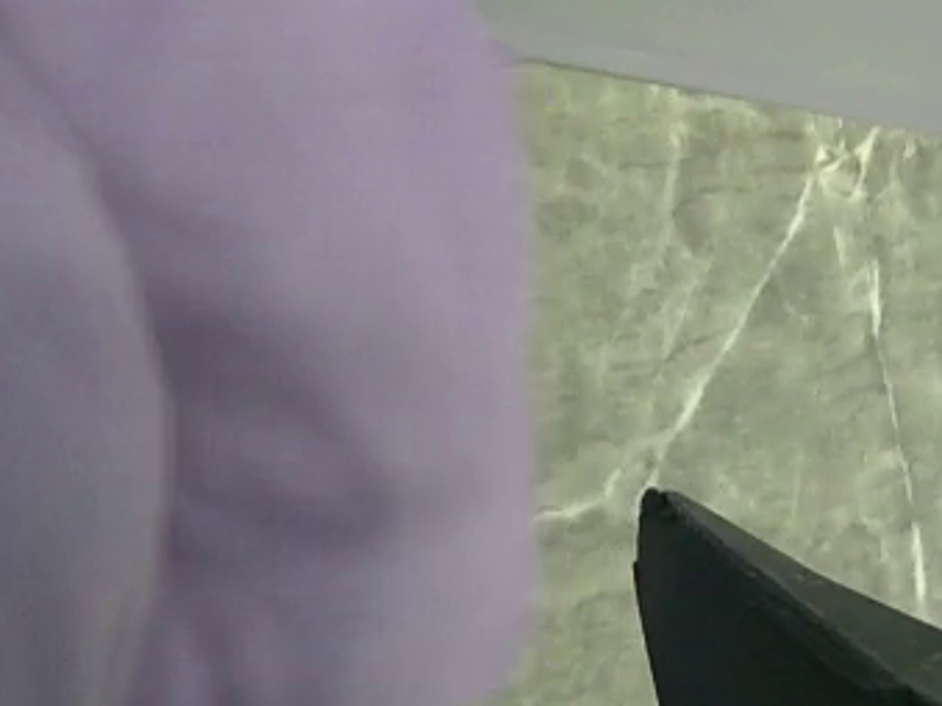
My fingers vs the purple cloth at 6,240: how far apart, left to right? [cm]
5.2 cm left, approximately.

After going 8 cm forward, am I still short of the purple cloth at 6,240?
Nope

